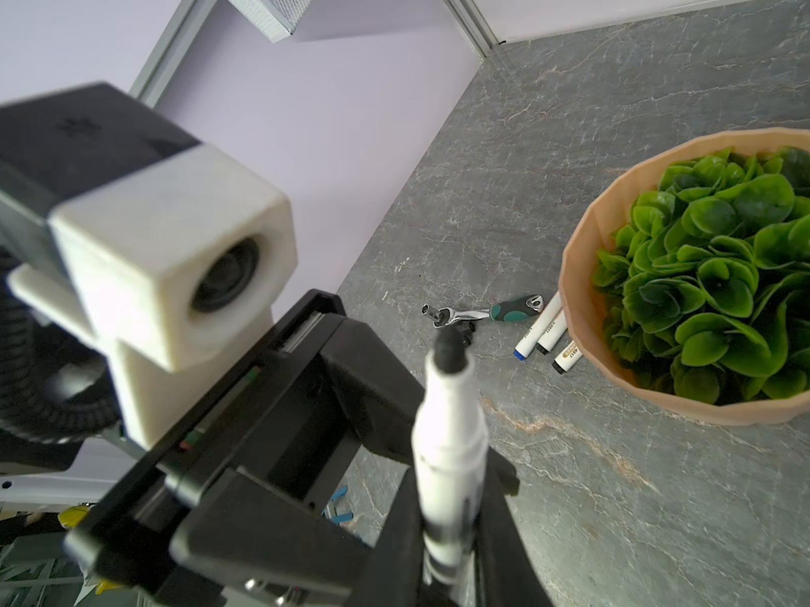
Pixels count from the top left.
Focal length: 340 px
Question: Would lining up on the tan pot located at column 590, row 306 mean heading right? Answer yes or no.
Answer: yes

Question: Along the gripper's pointing direction, would the tan pot located at column 590, row 306 lie beyond a 0.084 metres advance? Answer yes or no.
Answer: yes

Question: What does the arm have to do, in the gripper's frame, to bring its fingertips to the white pen located at column 448, row 437?
Answer: right 0.001 metres / up 0.042 metres / back 0.021 metres

Question: From fingertips to the black cap located at column 445, row 350, what's the distance?
Answer: 0.062 metres

